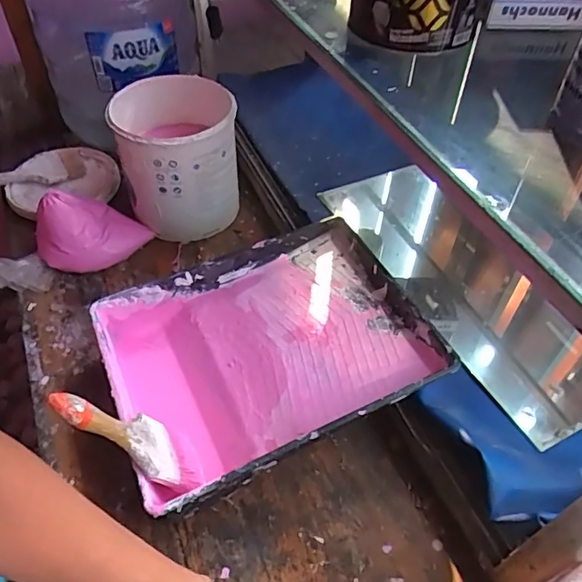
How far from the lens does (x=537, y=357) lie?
1181 mm

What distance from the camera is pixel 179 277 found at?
66.7 centimetres

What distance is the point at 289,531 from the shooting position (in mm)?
545

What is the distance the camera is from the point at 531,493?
1.697ft

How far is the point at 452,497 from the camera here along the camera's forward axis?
1.792ft

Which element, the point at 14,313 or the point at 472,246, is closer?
the point at 472,246

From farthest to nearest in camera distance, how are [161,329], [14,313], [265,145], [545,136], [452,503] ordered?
1. [14,313]
2. [265,145]
3. [161,329]
4. [452,503]
5. [545,136]

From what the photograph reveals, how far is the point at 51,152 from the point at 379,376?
2.383 feet

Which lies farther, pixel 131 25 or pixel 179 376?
pixel 131 25

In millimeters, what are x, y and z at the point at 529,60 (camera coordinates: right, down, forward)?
(292, -282, 641)

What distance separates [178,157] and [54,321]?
0.931 feet

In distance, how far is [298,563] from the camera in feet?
1.725

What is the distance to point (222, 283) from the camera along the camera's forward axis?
2.329ft

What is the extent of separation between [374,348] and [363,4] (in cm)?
38.4

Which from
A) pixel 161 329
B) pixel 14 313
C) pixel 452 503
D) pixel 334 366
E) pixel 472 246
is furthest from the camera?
pixel 14 313

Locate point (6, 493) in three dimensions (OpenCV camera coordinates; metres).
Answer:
(-0.175, 0.124, 0.322)

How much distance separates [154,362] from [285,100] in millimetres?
649

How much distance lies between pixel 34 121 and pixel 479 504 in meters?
1.001

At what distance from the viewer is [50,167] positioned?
0.911 metres

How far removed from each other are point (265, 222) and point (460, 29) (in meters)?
0.417

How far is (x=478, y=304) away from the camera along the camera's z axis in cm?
119.1

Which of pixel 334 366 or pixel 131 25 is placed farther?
pixel 131 25

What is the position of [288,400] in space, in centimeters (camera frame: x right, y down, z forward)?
(-0.3, 12.3, 59.3)
